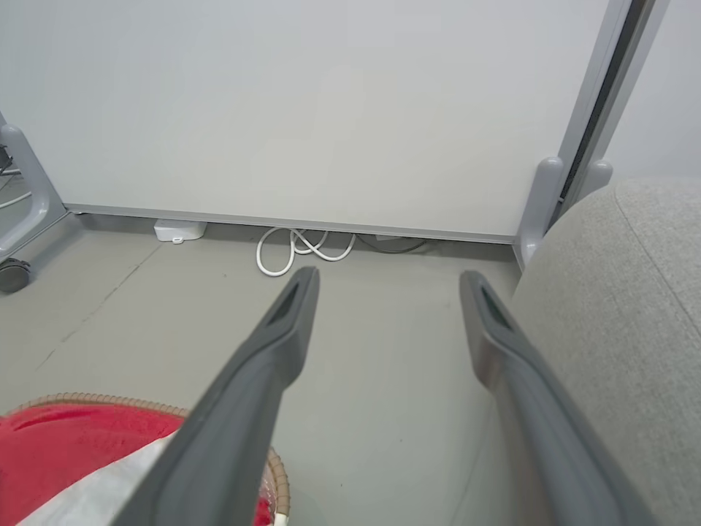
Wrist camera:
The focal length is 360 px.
farther object (the spot at (x=447, y=82) | the spot at (x=553, y=330)): the spot at (x=447, y=82)
farther object (the spot at (x=360, y=310) | the spot at (x=280, y=487)): the spot at (x=360, y=310)
farther object (the spot at (x=571, y=269) | the spot at (x=626, y=460)): the spot at (x=571, y=269)
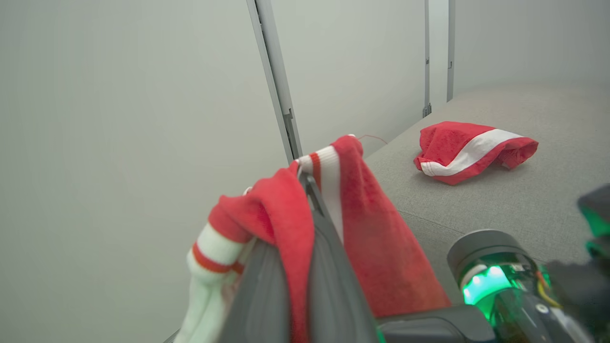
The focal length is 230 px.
farther object (the spot at (x=94, y=53) | the spot at (x=172, y=161)): the spot at (x=172, y=161)
farther object (the spot at (x=383, y=136) | the spot at (x=505, y=156)): the spot at (x=383, y=136)
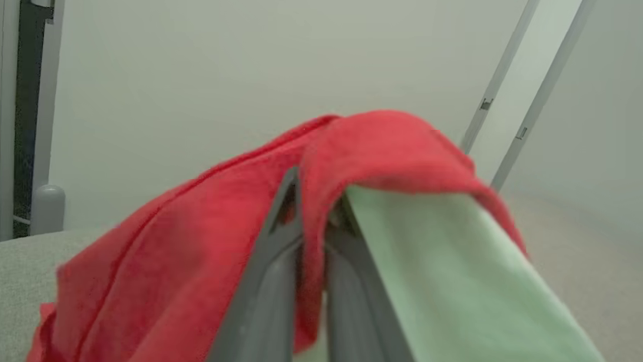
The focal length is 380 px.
farther object (the spot at (x=97, y=217) | the spot at (x=104, y=35)): the spot at (x=97, y=217)
farther object (the spot at (x=51, y=153) | the spot at (x=376, y=12)): the spot at (x=376, y=12)
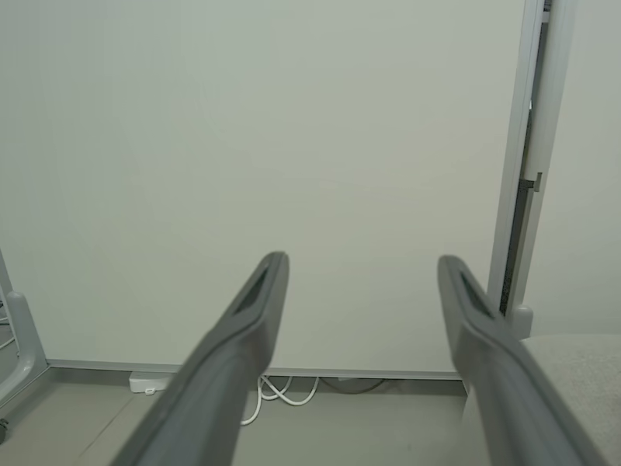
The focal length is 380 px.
farther object (the spot at (x=158, y=418) | the spot at (x=603, y=85)): the spot at (x=603, y=85)
farther object (the spot at (x=30, y=133) | the spot at (x=598, y=170)): the spot at (x=30, y=133)
